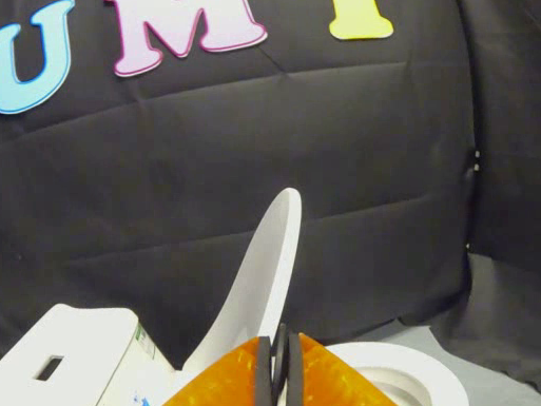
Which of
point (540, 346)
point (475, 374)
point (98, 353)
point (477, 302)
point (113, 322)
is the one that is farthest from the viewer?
point (477, 302)

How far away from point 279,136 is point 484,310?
1000 mm

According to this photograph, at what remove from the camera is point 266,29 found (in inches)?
28.52

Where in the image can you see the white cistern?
(51, 383)

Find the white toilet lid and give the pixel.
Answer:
(262, 277)

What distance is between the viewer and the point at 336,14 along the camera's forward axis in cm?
71.9

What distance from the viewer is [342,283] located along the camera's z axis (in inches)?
39.18

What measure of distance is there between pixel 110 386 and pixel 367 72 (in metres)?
0.924

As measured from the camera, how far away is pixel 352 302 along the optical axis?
103.3cm

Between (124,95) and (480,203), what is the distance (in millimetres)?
1080

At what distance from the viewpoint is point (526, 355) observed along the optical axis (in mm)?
778

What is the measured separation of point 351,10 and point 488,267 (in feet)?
3.274

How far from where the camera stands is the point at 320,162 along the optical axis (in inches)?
33.53

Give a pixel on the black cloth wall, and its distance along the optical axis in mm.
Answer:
(230,161), 832 mm

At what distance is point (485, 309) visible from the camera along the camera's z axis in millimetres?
987

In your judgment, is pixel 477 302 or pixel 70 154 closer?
pixel 70 154

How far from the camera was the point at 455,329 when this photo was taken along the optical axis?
1145 mm

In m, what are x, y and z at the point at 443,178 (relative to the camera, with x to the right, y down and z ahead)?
(0.505, -0.081, 0.902)

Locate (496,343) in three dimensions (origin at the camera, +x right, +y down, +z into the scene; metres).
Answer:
(0.822, 0.597, 0.934)

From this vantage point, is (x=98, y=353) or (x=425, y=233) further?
(x=425, y=233)
